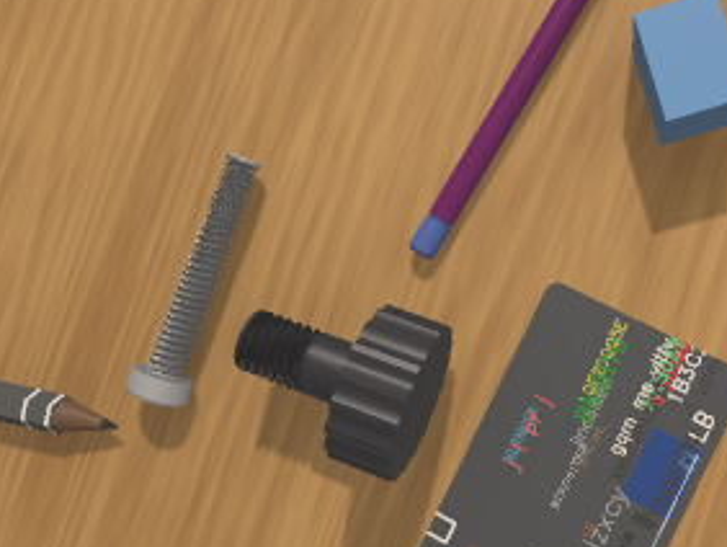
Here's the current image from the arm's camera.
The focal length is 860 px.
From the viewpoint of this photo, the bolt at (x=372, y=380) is 186 mm away.
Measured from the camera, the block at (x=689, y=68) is 184 mm away.
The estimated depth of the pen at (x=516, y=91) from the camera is 212 mm.
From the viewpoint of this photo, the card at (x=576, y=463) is 208 mm away.
